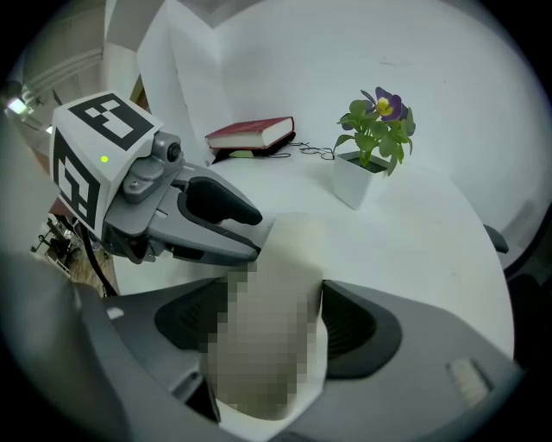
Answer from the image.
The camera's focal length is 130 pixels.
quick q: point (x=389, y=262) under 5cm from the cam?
No

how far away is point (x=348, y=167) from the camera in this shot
15cm, roughly.

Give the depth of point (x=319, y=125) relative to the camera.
Roughly 36cm.

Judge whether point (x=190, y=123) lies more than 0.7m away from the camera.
No

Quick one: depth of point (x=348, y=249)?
That's 14cm.

